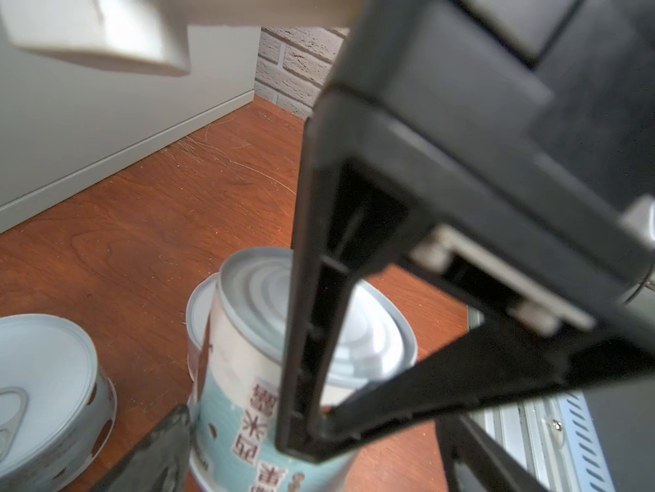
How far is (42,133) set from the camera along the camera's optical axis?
23.4cm

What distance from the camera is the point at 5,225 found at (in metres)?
0.228

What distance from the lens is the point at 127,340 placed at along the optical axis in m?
0.208

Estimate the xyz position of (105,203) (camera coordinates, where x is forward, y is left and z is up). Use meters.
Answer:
(0.287, 0.239, 0.042)

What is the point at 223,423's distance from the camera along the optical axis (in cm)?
8.0

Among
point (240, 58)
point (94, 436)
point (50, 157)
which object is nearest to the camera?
point (94, 436)

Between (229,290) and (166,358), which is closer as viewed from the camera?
(229,290)

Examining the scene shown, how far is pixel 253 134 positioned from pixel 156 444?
0.488 metres

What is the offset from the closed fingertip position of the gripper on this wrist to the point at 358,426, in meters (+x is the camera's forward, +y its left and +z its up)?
(-0.026, -0.013, 0.014)

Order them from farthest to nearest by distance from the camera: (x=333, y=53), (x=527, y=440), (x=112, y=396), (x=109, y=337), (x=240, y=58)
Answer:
(x=333, y=53)
(x=240, y=58)
(x=527, y=440)
(x=109, y=337)
(x=112, y=396)

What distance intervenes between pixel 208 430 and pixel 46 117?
0.981 ft

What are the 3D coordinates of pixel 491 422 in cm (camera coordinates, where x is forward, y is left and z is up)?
(27.0, -15.9, -16.1)

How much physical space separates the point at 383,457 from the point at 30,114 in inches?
15.28

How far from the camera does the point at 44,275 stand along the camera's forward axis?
0.219 m

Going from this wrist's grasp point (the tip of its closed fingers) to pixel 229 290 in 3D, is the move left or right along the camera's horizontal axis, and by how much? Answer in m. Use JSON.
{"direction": "left", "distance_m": 0.025}

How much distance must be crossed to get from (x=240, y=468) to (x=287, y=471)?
0.58 inches

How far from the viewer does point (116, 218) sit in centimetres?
27.9

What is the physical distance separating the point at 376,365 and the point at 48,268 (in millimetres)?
290

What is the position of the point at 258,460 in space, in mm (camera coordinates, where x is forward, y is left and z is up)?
(78, 21, -59)

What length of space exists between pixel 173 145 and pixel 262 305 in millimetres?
400

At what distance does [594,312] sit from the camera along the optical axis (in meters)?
0.038

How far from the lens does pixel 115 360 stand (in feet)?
0.643

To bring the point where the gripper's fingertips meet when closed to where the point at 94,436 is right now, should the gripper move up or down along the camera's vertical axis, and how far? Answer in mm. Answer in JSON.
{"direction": "down", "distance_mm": 47}

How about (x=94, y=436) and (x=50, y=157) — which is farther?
(x=50, y=157)

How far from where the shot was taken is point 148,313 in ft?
0.744

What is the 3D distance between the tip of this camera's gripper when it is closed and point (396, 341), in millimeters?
37
